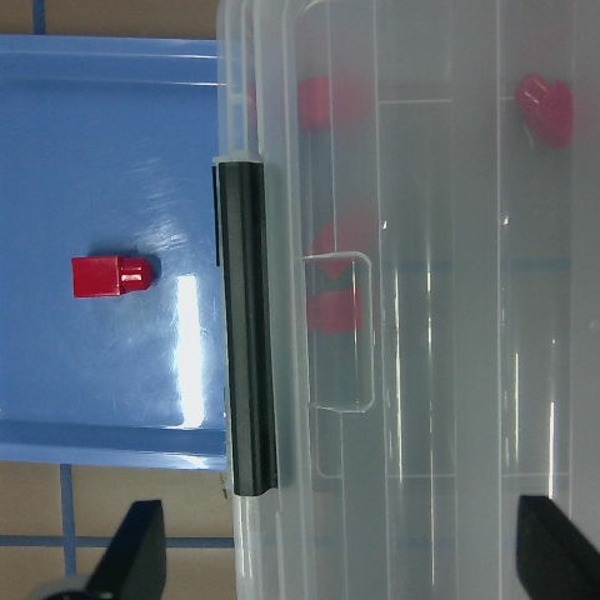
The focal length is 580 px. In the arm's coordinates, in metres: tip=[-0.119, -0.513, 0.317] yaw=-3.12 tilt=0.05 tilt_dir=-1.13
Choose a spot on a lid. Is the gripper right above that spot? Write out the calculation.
Lid: pixel (76, 143)
Where the gripper would land: (318, 346)
Offset right in the image ~ -0.190 m
Offset up in the image ~ 0.169 m
Image right, in the arm's axes = (cos(yaw), sin(yaw)) = (cos(-3.12), sin(-3.12)) = (-1.000, -0.022)
Image up, in the arm's axes = (-sin(yaw), cos(yaw)) = (0.022, -1.000)
Move = offset right * image right + offset up * image up = -0.190 * (-1.000, -0.022) + 0.169 * (0.022, -1.000) = (0.194, -0.165) m
Goal = tip + move = (-0.119, -0.513) + (0.194, -0.165) = (0.075, -0.678) m
Distance to move = sqrt(0.194**2 + (-0.165)**2) = 0.255 m
Lined up (within 0.02 m)? 0.255 >= 0.02, so no
